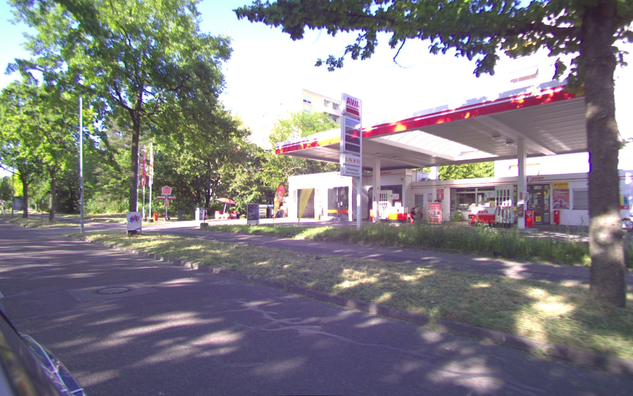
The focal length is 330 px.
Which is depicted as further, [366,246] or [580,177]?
[580,177]

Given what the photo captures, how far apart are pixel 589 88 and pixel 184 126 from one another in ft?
62.5

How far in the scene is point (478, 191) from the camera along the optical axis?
28757mm

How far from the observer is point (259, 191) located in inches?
1409

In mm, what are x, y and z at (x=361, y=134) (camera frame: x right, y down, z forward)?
(2285, -2753, 14956)

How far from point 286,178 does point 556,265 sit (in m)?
31.5

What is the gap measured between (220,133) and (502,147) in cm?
1704

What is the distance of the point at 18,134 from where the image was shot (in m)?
26.1

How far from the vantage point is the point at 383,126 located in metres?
15.6

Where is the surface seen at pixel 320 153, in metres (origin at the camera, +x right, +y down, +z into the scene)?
(0.60, -2.97, 23.09)

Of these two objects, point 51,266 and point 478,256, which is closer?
point 51,266

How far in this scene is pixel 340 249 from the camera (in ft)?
36.1

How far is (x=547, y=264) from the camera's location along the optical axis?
795cm

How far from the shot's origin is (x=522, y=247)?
959 cm

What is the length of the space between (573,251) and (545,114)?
687 centimetres

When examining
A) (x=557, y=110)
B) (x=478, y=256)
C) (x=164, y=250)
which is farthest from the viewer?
(x=557, y=110)

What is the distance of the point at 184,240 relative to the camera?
1359 centimetres

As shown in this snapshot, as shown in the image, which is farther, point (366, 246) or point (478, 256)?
point (366, 246)

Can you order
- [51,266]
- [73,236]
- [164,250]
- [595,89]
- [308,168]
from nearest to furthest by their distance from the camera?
[595,89]
[51,266]
[164,250]
[73,236]
[308,168]

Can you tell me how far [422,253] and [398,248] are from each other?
3.73ft

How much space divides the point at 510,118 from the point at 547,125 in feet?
8.37

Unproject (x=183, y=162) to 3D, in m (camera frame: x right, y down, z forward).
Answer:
(-13.00, -3.34, 33.26)

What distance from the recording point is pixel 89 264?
8.34 metres
